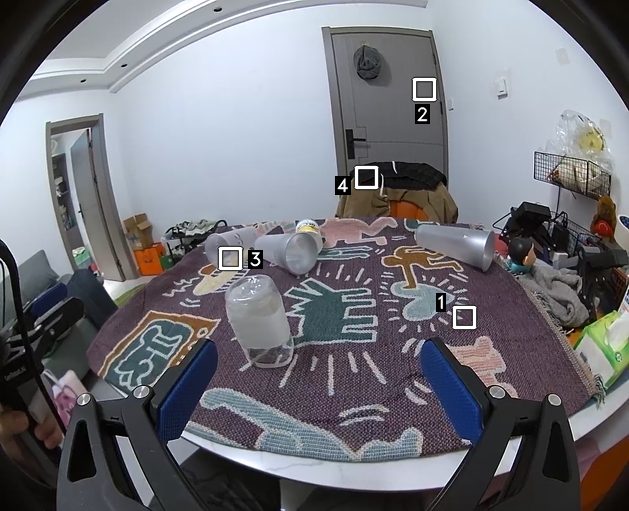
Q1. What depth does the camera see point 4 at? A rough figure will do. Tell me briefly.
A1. The distance from the camera to point 4 is 45 in.

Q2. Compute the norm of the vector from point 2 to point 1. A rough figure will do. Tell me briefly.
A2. Point 2 and point 1 are 73 in apart.

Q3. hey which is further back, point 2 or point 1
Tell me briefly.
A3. Looking at point 2 and point 1, the one further back is point 2.

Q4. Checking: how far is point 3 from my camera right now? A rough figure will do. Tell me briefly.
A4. Seen from the camera, point 3 lies at a depth of 22 in.

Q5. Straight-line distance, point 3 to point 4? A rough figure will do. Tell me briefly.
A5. In the real scene, point 3 and point 4 are separated by 34 in, point to point.

